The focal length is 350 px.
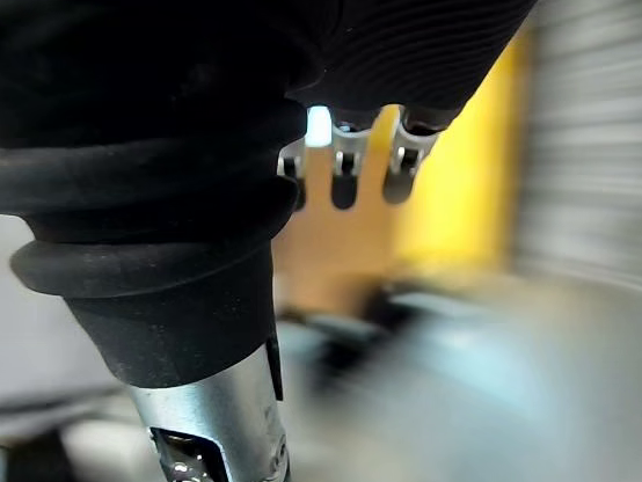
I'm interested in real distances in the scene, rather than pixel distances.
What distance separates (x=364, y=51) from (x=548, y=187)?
71.5 centimetres

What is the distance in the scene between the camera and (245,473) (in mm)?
80

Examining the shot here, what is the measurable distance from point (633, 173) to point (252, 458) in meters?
0.689

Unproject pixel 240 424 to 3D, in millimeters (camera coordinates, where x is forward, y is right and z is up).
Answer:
(78, -18, -42)

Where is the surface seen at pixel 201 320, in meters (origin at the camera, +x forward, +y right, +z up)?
(0.068, -0.024, -0.016)

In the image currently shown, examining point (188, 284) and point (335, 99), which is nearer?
point (188, 284)

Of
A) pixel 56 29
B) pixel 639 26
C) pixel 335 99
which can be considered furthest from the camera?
pixel 639 26

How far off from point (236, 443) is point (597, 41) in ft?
2.551

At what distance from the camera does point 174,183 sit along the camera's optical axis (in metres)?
0.053

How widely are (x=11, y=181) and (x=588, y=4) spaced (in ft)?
2.683

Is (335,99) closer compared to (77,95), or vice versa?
(77,95)

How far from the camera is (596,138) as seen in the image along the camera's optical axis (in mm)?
596

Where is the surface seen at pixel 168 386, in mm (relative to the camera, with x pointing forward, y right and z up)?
(69, -31, -30)

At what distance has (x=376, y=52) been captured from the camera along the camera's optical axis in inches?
2.77

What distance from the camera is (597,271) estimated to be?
0.585 meters

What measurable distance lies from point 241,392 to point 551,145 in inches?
29.42

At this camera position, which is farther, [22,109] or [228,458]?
[228,458]

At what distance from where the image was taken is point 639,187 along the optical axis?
0.545 metres

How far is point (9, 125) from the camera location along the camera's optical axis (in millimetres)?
46

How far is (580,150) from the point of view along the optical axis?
2.024 ft

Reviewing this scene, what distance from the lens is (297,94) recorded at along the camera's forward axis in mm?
91

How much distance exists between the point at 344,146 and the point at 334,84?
77 millimetres

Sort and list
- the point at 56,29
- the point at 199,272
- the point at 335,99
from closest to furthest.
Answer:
the point at 56,29 → the point at 199,272 → the point at 335,99
